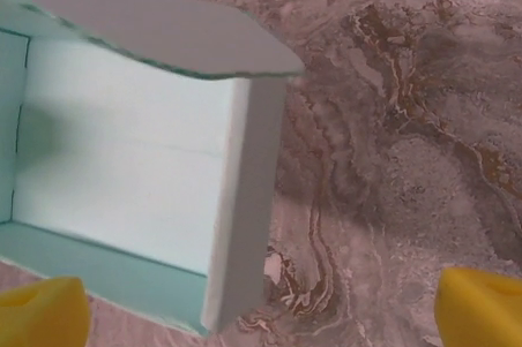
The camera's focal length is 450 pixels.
**Question:** To grab the paper box at pixel (129, 105), do I steer left or right? Use a full sentence.
**Answer:** To reach the paper box at pixel (129, 105), the hand has to go left.

**Question:** Tell me how much farther the gripper must advance to line up with the paper box at pixel (129, 105). Use a full sentence.
**Answer:** In the pointing direction, the distance still to close between the jaws and the paper box at pixel (129, 105) is 4.8 inches.

